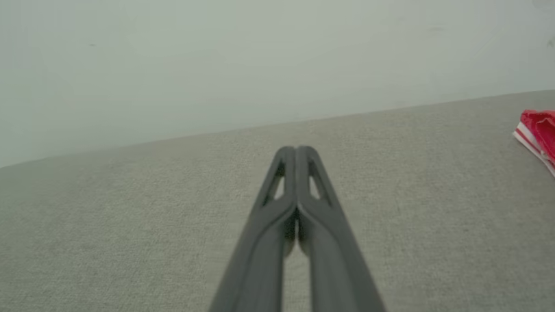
For the point at (x=490, y=259) versus the point at (x=277, y=139), closer to the camera is the point at (x=490, y=259).
The estimated depth of the point at (x=441, y=308) from the camera is 20.8 cm.
The straight-line distance between the point at (x=479, y=45) and the point at (x=262, y=137) is 42.1 cm.
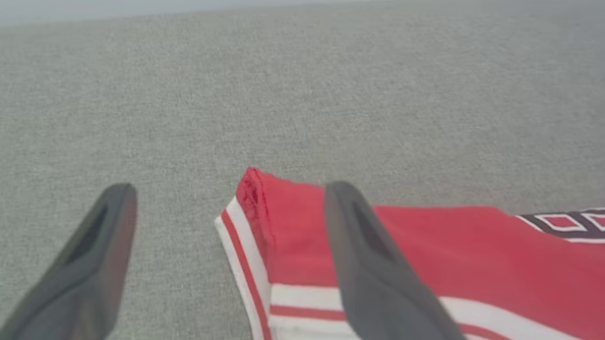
For the point at (x=34, y=166) versus the point at (x=56, y=13), closer to the camera is the point at (x=34, y=166).
The estimated depth of the point at (x=361, y=103) from the camera is 32.8 cm.
The straight-line distance between the point at (x=441, y=203) and the point at (x=467, y=230) is 3.3 cm.
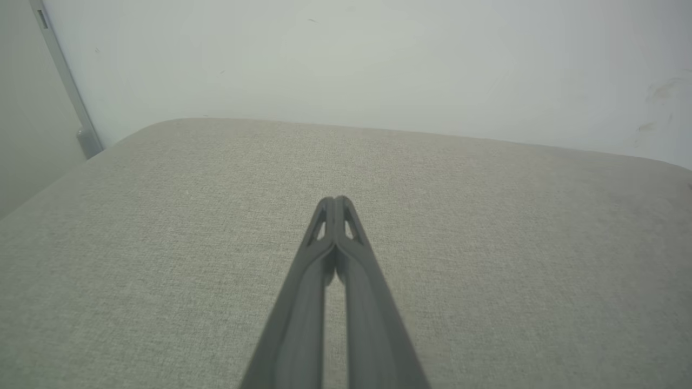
For the point at (x=401, y=161) versus the point at (x=269, y=133), closer to the camera is the point at (x=401, y=161).
The estimated depth of the point at (x=565, y=163) from the camera is 41.6 cm.
The straight-line distance between the point at (x=565, y=163) and the point at (x=269, y=133) is 48.9 cm.
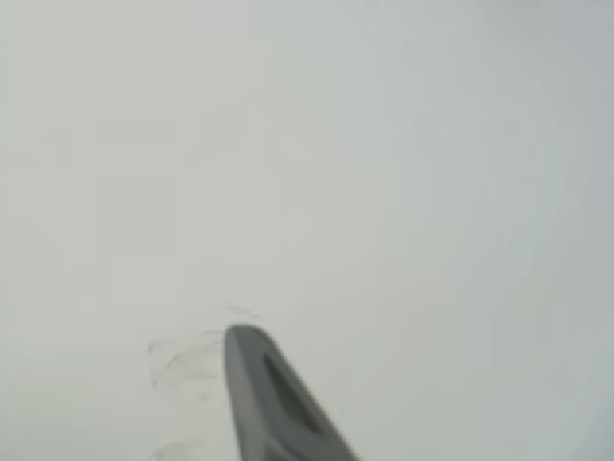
For the point at (x=322, y=252) versus the point at (x=76, y=88), closer to the camera is the point at (x=76, y=88).
The estimated depth of the point at (x=372, y=438) from the camera is 62.1 cm.
The straight-line distance between the point at (x=322, y=252) and the point at (x=76, y=88) is 22.8 cm.
